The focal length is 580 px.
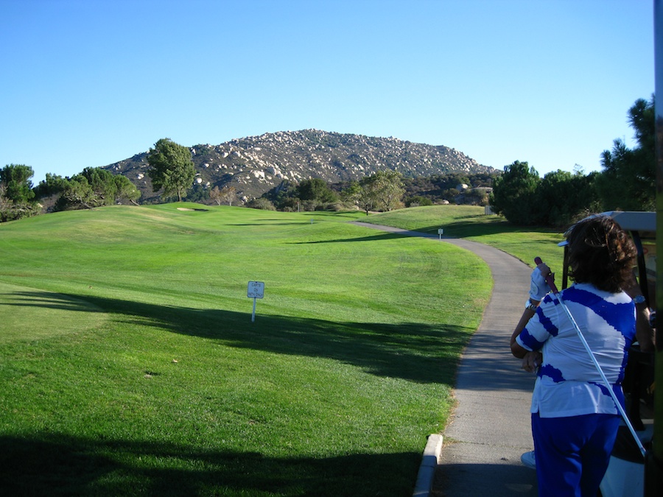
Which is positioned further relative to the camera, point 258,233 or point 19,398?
point 258,233

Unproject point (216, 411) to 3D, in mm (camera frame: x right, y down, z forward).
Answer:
(-1207, 1723, 6160)

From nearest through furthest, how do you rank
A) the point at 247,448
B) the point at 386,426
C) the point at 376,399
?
the point at 247,448 → the point at 386,426 → the point at 376,399

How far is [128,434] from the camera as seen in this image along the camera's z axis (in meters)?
5.22

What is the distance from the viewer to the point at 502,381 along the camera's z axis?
31.7 feet

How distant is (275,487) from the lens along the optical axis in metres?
4.50

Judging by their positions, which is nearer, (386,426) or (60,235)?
(386,426)

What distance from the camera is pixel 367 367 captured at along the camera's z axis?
9.85 meters

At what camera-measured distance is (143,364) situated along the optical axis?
298 inches

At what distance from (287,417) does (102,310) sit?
22.7ft

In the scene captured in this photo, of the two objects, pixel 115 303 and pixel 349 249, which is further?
pixel 349 249

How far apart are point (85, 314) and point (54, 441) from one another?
633 cm

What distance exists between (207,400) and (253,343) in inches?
158

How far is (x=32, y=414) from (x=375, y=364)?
5896 mm

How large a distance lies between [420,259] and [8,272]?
76.8ft

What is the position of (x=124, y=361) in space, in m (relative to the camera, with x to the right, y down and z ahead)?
(-2.67, 1.46, 7.55)

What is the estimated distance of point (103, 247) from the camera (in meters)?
41.3

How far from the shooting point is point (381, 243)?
4725cm

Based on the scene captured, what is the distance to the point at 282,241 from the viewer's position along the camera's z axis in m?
50.6

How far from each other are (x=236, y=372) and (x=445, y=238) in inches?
1877

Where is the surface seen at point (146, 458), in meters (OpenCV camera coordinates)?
(-1.51, 1.72, 4.78)

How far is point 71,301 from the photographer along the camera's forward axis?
13.0 meters

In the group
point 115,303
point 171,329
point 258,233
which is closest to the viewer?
point 171,329
